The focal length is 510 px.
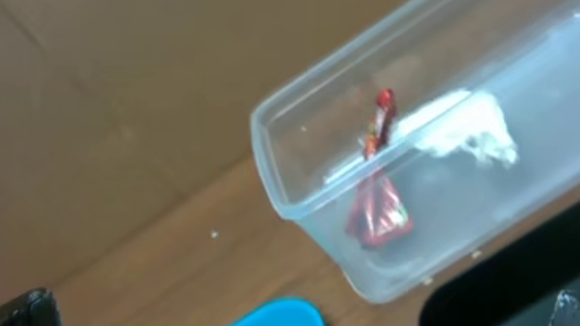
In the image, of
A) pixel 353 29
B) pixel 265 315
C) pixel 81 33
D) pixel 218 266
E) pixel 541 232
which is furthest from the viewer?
pixel 353 29

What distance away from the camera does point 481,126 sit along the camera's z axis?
0.301 meters

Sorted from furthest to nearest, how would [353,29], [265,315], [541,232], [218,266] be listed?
[353,29] → [218,266] → [265,315] → [541,232]

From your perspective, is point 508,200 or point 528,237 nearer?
point 528,237

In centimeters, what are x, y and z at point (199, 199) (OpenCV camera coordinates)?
(-11.3, 4.5, 64.9)

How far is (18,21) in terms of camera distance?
0.536 meters

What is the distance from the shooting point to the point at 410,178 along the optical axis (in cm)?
30.8

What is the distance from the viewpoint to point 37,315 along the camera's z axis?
9.0 cm

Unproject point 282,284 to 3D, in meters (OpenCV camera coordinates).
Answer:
(-0.005, 0.101, 0.435)

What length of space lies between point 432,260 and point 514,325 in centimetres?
7.7

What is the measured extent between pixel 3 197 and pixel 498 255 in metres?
0.577

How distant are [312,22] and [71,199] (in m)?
0.367

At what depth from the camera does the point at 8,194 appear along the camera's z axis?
62.6 cm

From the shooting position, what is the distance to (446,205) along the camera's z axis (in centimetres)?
32.7

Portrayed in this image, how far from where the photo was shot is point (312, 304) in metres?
0.396

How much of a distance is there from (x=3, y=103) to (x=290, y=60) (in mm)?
328

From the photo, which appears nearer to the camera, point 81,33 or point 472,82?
point 472,82

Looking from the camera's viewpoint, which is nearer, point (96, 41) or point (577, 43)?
point (577, 43)

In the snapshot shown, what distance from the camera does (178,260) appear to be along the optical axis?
1.849 feet

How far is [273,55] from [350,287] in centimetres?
31.5

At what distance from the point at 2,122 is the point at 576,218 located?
1.893 feet

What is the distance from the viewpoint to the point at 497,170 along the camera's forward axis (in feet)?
1.056

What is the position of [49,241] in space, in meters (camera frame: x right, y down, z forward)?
(-0.306, 0.100, 0.666)
